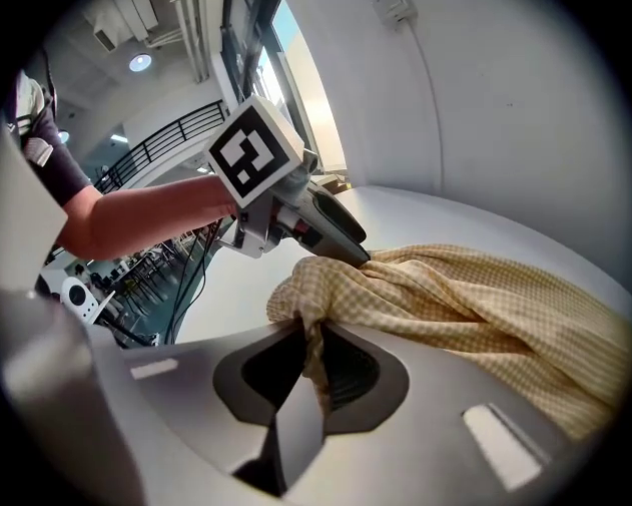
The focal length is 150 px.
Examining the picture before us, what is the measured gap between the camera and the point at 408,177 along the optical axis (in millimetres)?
383

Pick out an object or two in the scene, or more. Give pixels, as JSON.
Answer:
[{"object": "cloth", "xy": [477, 298]}]

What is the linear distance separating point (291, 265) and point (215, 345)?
195 millimetres

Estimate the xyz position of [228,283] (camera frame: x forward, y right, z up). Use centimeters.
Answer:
(26.3, -16.5, -5.8)

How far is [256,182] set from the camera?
104mm

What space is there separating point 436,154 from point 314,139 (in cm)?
130.6

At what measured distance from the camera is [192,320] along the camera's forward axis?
0.199 meters

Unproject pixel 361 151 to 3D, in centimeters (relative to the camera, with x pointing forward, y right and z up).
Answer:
(47.9, 16.5, 37.1)

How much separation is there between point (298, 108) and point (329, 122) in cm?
40.7

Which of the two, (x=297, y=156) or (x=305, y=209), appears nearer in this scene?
(x=297, y=156)

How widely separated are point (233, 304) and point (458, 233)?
0.369 meters

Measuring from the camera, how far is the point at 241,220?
12.8 centimetres

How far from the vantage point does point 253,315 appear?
0.600 feet

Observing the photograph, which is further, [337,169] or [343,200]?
[337,169]

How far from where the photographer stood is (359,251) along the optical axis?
162 millimetres

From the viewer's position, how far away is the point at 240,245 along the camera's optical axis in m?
0.173

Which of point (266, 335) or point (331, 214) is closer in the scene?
point (266, 335)

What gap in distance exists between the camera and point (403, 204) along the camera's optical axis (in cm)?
32.3
